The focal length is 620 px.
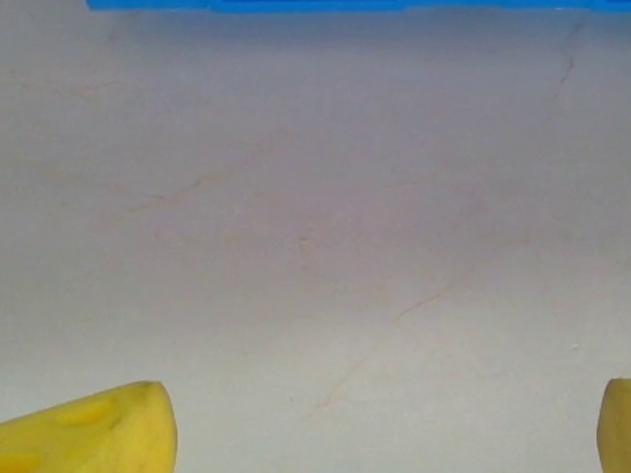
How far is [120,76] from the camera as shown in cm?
23.0

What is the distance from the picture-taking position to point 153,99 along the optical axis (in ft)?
0.76

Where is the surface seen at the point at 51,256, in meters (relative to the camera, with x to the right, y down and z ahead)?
(-0.087, 0.006, 0.214)

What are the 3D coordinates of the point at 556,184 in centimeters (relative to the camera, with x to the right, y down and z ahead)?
(9.9, -2.1, 24.4)

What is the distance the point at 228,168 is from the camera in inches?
8.98

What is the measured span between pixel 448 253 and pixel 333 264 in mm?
44

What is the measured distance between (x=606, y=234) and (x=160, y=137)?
17.9 centimetres

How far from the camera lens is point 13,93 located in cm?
22.4

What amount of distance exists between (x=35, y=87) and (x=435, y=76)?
0.15 m

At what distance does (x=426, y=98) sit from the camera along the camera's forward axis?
24.5 cm

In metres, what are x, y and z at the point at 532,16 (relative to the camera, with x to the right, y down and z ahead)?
(0.097, -0.098, 0.260)

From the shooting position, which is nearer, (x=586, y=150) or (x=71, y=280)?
(x=71, y=280)

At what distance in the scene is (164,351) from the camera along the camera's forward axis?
0.21 meters

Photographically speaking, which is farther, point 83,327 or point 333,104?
point 333,104

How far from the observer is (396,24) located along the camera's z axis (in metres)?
0.25

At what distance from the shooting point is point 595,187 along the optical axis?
0.808ft

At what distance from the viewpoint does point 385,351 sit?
8.72 inches

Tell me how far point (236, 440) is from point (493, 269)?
110mm

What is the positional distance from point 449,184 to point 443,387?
0.08 metres

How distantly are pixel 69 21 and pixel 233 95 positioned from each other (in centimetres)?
6.6
